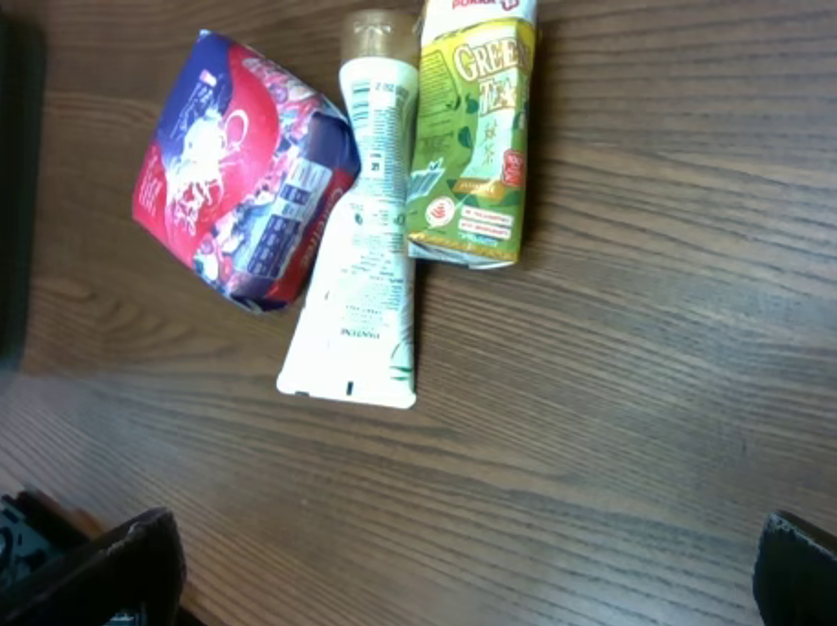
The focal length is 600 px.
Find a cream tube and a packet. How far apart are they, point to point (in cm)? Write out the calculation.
Cream tube: pixel (350, 354), depth: about 32.8 cm
Packet: pixel (253, 163), depth: about 33.3 cm
Difference across the image: about 12.1 cm
Depth difference = 33.3 - 32.8 = 0.5 cm
Total distance = sqrt(difference across the image^2 + depth difference^2) = sqrt(12.1^2 + 0.5^2) = 12.1 cm
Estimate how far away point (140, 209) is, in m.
0.382
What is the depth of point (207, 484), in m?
0.430
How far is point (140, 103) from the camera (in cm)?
47.4
